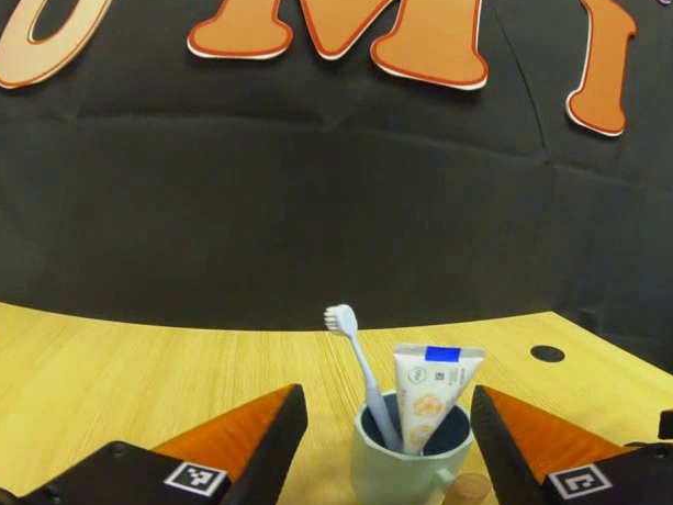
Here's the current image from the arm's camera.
[INFO] the toothbrush at 378,404 z distance from camera (cm): 22
[INFO] the spot at pixel 155,175 or the cup at 403,469 in front: cup at 403,469
[INFO] Euclidean the spot at pixel 90,260–the toothbrush at 378,404 (cm): 43
[INFO] the spot at pixel 392,135 distance from viewpoint (cm): 41
[INFO] more distant: the spot at pixel 273,90 or the spot at pixel 200,275: spot at pixel 200,275
[INFO] closest to lens, the spot at pixel 176,198 or the spot at pixel 414,426: spot at pixel 414,426
[INFO] estimated 3D distance, the spot at pixel 176,198 to the spot at pixel 155,175 (cm): 4
[INFO] the spot at pixel 90,260 depth estimate (cm): 41
